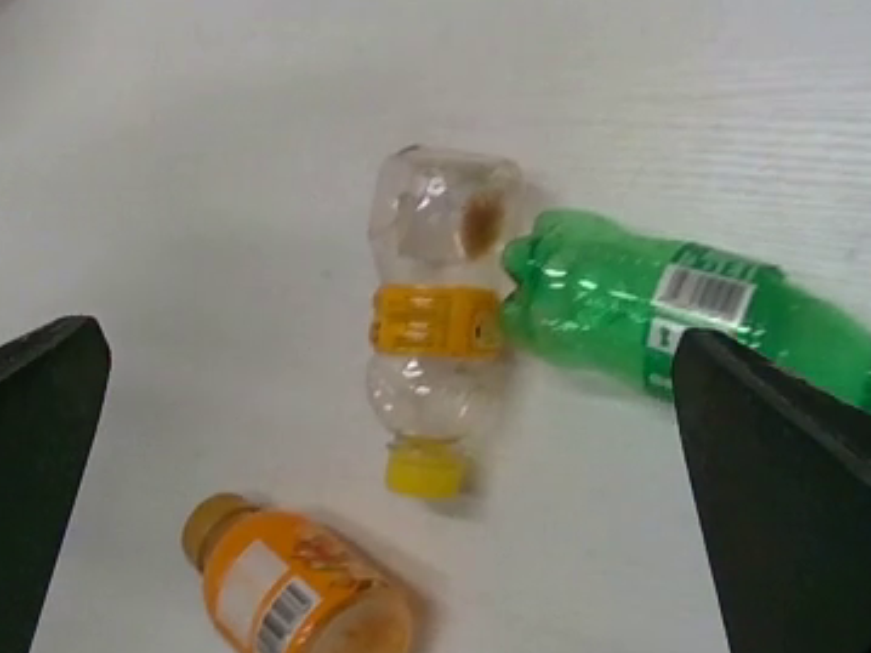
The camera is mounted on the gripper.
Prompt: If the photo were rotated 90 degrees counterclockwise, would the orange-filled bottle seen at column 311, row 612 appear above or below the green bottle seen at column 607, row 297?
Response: Below

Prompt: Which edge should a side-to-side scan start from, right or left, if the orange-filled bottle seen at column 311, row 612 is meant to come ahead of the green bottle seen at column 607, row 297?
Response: Left

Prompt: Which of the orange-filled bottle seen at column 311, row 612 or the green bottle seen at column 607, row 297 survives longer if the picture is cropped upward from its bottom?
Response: The green bottle

